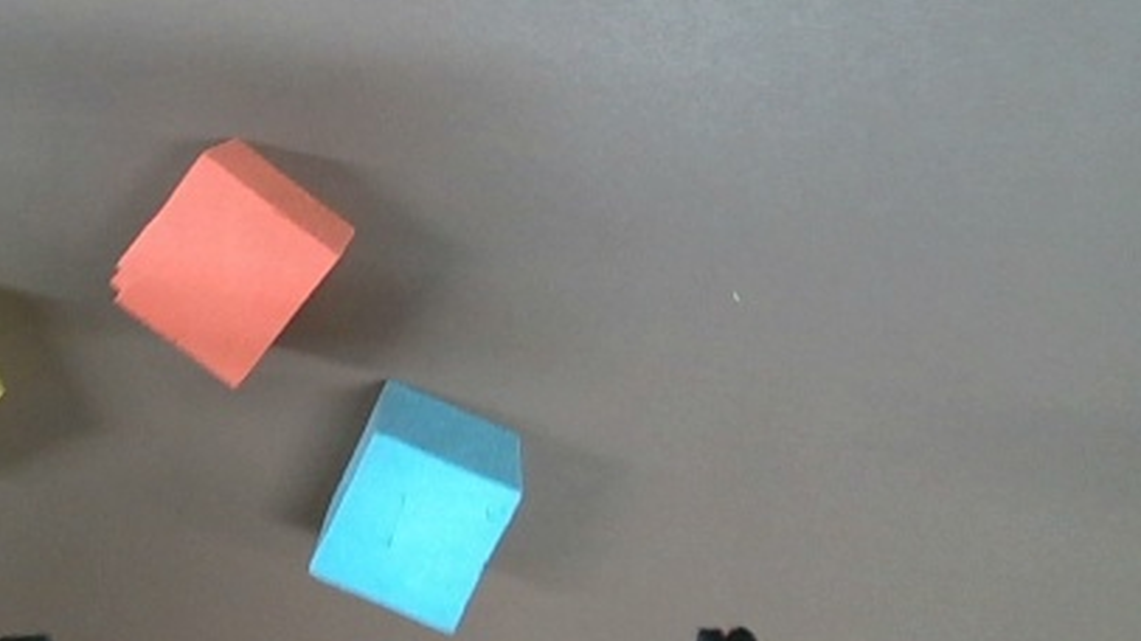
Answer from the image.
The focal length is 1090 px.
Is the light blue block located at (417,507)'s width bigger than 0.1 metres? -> no
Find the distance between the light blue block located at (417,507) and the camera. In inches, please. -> From the lens, the light blue block located at (417,507) is about 15.4 inches away.
